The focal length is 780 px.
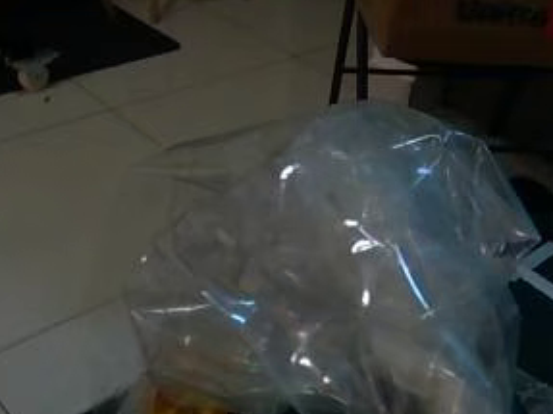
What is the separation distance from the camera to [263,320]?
88mm

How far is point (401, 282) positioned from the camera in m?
0.08

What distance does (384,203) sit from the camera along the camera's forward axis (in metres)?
0.09

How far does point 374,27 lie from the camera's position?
1197mm

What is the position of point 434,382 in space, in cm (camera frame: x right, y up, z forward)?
(1.5, -1.7, 7.4)

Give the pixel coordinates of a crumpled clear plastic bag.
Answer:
[326,301]

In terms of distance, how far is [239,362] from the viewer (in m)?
0.09

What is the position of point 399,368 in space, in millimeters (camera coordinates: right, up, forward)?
(12, -16, 76)

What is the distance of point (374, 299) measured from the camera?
82mm

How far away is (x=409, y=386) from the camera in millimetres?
75

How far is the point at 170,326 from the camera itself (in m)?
0.10
